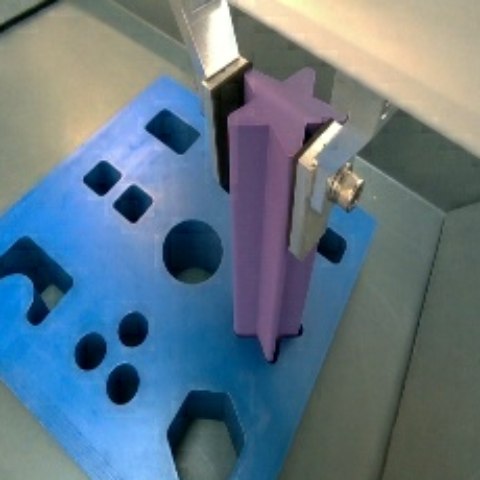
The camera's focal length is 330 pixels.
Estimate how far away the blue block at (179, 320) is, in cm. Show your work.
Actual size ≈ 22.1 cm
Opposite edges: (15, 207), (304, 406)
Size in pixels = √((304 - 15)² + (406 - 207)²) = 351 px
Depth = focal length × actual size / size in pixels = 330 × 22.1 / 351 = 20.8 cm
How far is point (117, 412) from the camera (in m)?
0.179
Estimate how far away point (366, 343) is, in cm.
27.1
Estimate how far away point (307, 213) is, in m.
0.114
